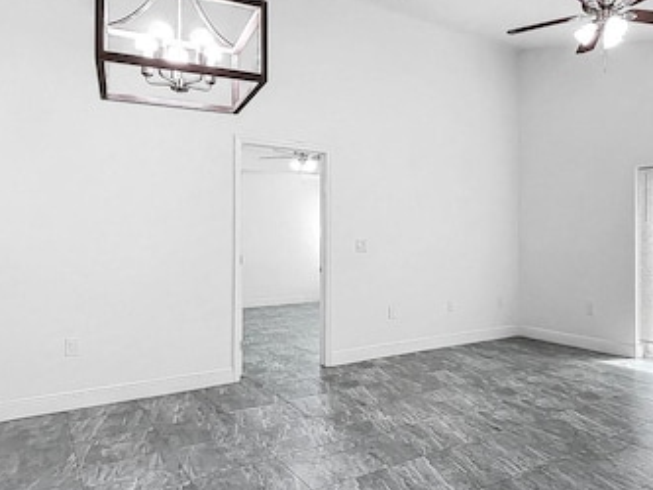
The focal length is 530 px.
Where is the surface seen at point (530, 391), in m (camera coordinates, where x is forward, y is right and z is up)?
(4.42, 1.79, -1.27)

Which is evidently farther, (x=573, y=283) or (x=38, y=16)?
(x=573, y=283)

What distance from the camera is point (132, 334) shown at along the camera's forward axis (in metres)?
4.60

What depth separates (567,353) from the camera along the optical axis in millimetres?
5664

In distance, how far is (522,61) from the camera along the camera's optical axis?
6.53 m

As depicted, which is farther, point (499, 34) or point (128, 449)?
point (499, 34)

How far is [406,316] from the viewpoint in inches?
232

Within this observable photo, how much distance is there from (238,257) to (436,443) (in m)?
2.47

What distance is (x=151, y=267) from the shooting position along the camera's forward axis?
4664 mm

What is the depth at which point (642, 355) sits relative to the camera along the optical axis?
536 cm

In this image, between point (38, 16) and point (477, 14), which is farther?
point (477, 14)

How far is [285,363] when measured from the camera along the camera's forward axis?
5.71 metres

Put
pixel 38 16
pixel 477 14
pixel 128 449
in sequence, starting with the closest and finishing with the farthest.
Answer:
pixel 128 449 < pixel 38 16 < pixel 477 14

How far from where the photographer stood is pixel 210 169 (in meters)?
4.84

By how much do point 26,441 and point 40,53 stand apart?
274cm

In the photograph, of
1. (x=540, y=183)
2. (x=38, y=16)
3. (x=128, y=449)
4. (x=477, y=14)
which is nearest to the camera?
(x=128, y=449)

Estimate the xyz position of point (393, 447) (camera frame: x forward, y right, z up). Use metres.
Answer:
(3.39, 0.45, -1.30)

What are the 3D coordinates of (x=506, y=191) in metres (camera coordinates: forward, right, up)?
(6.57, 2.35, 0.69)

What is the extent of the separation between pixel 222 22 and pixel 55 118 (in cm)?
154

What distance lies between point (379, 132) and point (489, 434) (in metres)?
3.34

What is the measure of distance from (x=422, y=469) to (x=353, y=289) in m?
2.64

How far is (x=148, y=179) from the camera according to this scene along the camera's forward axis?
4.63 meters

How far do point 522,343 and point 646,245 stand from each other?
5.99 feet
